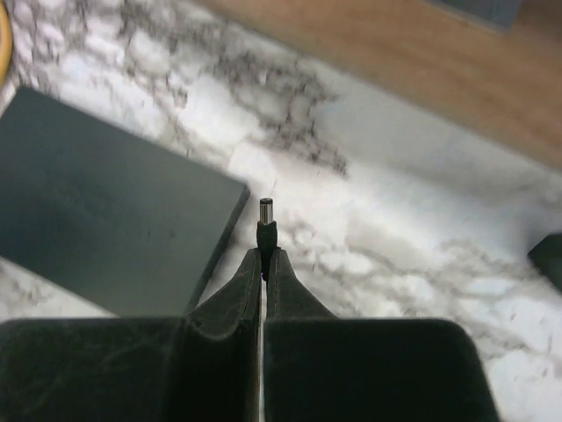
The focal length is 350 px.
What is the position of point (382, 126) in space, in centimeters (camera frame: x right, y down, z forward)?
(6.7, -5.9, 23.3)

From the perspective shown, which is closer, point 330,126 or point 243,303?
point 243,303

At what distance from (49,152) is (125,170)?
0.049m

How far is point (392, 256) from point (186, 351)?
0.646 feet

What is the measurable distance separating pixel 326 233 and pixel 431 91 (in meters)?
0.115

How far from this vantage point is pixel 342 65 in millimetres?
234

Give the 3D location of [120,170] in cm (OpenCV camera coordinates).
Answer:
(-9.6, -2.5, 20.3)

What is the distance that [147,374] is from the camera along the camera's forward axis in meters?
0.031

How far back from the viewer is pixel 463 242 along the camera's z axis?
22.0 centimetres

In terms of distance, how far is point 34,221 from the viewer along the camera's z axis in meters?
0.200

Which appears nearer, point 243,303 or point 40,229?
point 243,303

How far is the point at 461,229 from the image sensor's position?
0.725ft

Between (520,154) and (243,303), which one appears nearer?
(243,303)

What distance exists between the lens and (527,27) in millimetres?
230

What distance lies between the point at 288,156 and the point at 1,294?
0.667 feet

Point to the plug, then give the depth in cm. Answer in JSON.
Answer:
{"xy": [265, 222], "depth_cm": 14.0}

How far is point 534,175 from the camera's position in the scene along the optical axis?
22.7cm

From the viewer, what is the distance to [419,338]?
3.3cm
